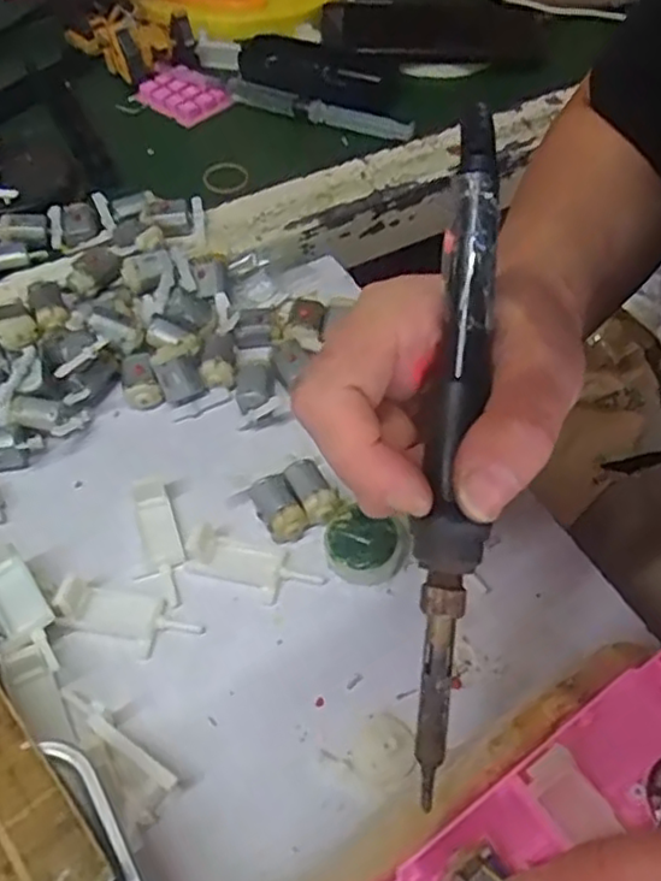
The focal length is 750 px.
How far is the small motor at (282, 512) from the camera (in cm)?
33.4
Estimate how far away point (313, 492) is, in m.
0.332
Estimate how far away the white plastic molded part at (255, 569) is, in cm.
32.1
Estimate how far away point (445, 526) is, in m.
0.211
